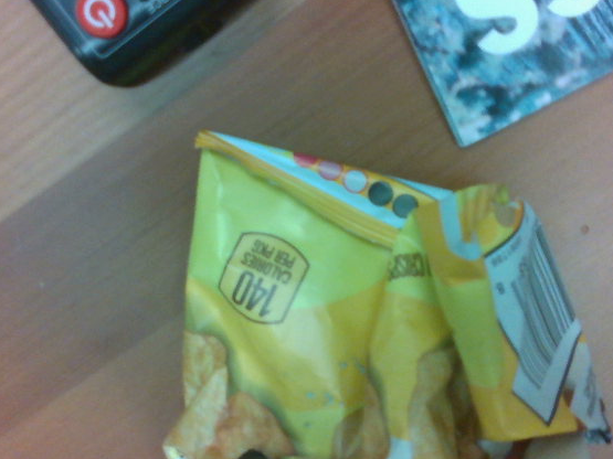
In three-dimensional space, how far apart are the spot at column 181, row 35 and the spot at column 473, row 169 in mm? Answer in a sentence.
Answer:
I get 63 mm.
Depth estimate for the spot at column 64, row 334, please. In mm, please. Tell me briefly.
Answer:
142 mm or so.
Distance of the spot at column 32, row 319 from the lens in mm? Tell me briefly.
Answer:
Maybe 141 mm.
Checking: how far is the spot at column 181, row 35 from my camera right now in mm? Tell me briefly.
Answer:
Somewhere near 117 mm.
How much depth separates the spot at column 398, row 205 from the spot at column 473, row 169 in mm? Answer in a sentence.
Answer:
The spot at column 473, row 169 is 21 mm farther back.
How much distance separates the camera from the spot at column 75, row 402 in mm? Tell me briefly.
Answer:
About 146 mm.
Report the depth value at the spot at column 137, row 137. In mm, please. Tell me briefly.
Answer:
Depth: 134 mm.
